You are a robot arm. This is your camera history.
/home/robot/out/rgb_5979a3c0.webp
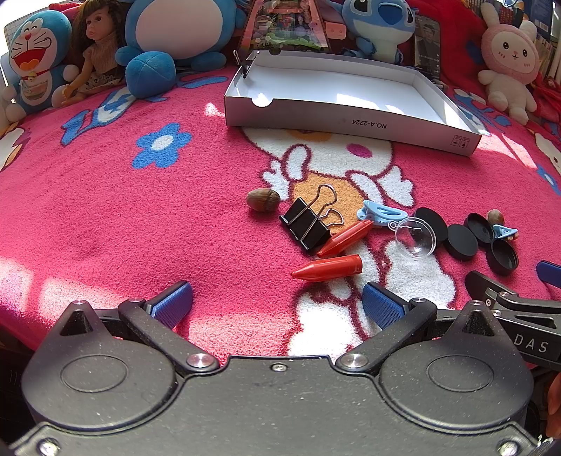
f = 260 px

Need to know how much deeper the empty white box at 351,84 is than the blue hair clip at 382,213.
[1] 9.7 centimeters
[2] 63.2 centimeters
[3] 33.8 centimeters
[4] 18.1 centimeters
[4] 18.1 centimeters

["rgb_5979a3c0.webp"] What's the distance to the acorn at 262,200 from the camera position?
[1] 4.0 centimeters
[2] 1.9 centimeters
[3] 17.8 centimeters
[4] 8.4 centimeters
[3] 17.8 centimeters

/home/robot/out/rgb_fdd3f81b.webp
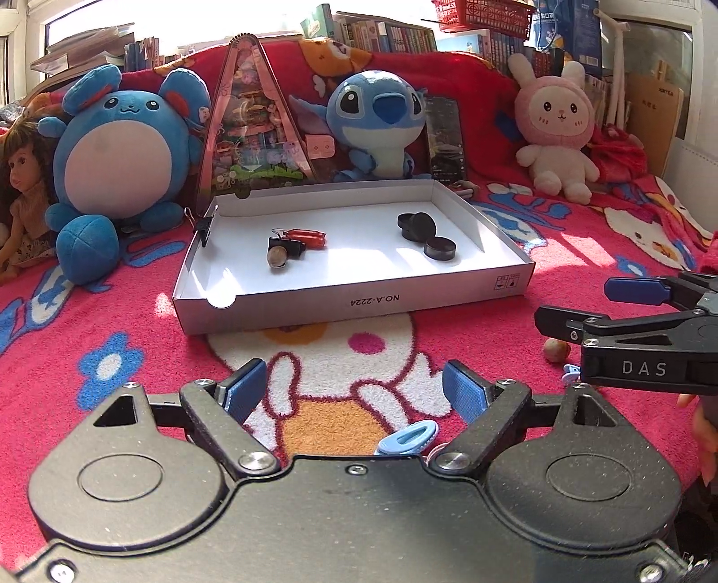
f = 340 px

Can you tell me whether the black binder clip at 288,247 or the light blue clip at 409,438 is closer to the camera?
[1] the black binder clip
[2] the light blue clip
[2] the light blue clip

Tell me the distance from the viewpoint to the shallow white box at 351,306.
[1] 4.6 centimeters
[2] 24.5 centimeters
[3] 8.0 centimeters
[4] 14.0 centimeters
[2] 24.5 centimeters

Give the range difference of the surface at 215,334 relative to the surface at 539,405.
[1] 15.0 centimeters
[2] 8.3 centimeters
[1] 15.0 centimeters

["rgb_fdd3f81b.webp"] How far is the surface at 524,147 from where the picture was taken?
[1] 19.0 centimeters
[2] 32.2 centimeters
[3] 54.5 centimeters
[3] 54.5 centimeters

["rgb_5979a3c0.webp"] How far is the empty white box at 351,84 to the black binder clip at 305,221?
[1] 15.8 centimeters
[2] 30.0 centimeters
[2] 30.0 centimeters

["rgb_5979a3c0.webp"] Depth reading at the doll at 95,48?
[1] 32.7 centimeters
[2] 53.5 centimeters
[1] 32.7 centimeters

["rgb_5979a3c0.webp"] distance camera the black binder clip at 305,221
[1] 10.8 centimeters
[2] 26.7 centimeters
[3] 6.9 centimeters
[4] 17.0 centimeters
[4] 17.0 centimeters

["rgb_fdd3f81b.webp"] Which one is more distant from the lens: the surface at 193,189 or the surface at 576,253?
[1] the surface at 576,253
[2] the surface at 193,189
[2] the surface at 193,189

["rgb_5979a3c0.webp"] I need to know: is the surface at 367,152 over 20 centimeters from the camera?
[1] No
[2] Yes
[2] Yes

